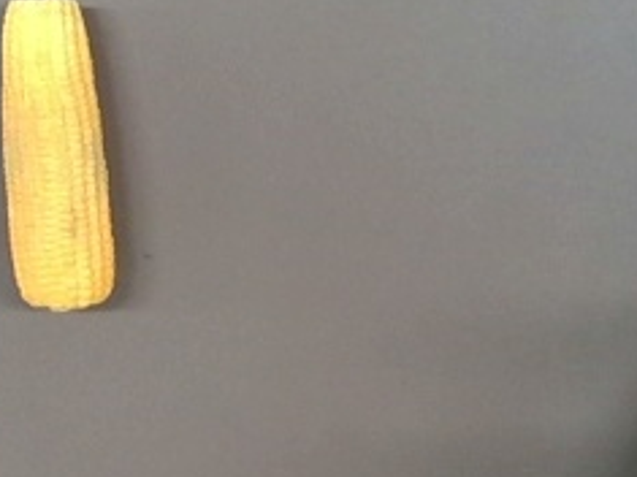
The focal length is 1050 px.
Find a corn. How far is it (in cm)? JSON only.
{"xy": [52, 128], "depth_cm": 50.1}
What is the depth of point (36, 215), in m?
0.51
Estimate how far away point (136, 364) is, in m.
0.57
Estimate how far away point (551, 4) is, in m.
0.53
